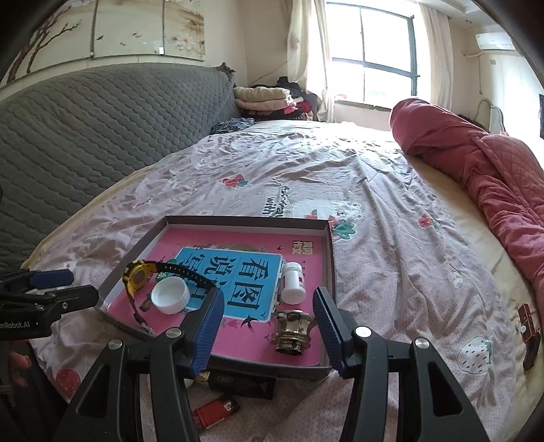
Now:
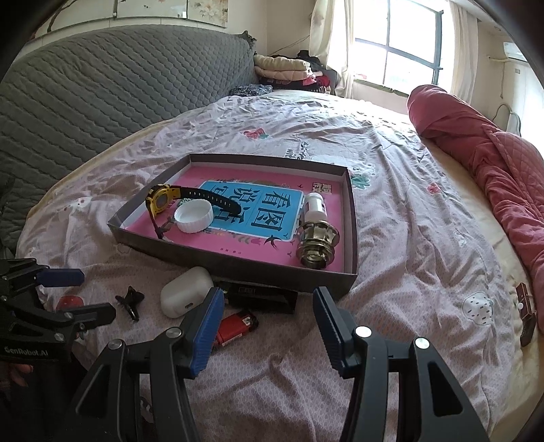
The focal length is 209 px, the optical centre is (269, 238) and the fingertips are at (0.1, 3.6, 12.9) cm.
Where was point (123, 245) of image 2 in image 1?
[108, 323]
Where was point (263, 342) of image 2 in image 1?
[245, 423]
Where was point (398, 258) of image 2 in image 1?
[385, 326]
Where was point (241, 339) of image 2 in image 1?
[224, 421]
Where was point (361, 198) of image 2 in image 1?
[346, 252]
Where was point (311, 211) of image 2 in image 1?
[287, 288]
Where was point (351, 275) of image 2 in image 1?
[325, 368]
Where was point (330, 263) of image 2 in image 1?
[306, 349]
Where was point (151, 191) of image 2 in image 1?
[127, 269]
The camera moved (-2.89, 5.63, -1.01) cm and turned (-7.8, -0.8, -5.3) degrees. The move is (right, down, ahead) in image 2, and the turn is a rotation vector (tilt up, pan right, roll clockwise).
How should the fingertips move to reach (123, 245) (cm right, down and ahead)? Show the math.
Same point in image 1: (108, 323)
Lens distortion: too large to triangulate
Depth ≈ 22.6 cm
Right of the camera ≈ -19.2 cm
Down from the camera ≈ 0.9 cm
Offset = (right, down, depth) - fingertips = (-19.2, 0.9, 22.6) - (0.1, 3.6, 12.9) = (-19.3, -2.7, 9.7) cm
Between the fingers? no
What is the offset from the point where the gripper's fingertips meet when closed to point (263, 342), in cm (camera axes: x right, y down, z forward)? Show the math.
Same point in image 1: (245, 423)
Lens distortion: too large to triangulate
Depth ≈ 16.2 cm
Right of the camera ≈ -0.5 cm
Down from the camera ≈ 8.8 cm
Offset = (right, down, depth) - fingertips = (-0.5, 8.8, 16.2) - (0.1, 3.6, 12.9) = (-0.6, 5.2, 3.3) cm
Between the fingers? no
